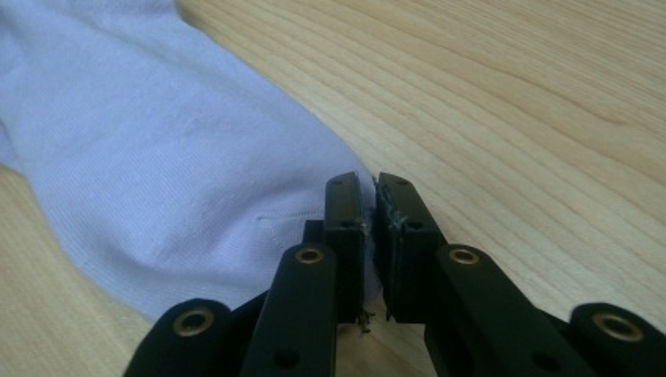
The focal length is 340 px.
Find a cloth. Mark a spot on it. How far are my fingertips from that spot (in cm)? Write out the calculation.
Where the fingertips would meet: at (359, 214), depth ≈ 11.2 cm
Cloth: at (175, 159), depth ≈ 9.3 cm
Forward = object depth − fingertip depth = 9.3 − 11.2 = -1.9 cm
Right of the fingertips ≈ -5.2 cm
Down from the fingertips ≈ -1.6 cm
Distance = √(forward² + right² + down²) = √((-1.9)² + (-5.2)² + (-1.6)²) = 5.8 cm
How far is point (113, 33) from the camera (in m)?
0.114
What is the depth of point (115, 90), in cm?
10.0
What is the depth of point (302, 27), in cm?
15.4
